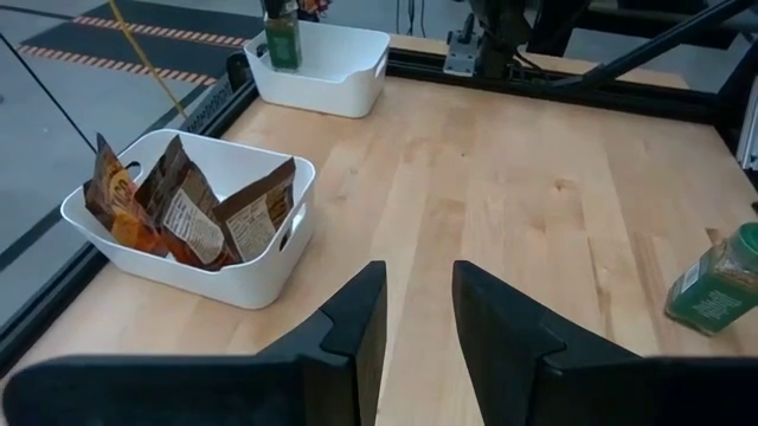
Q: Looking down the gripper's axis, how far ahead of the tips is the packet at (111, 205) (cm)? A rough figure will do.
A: 21 cm
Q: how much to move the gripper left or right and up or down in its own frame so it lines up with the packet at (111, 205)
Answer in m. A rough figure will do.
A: 0.24 m to the left / 0.04 m down
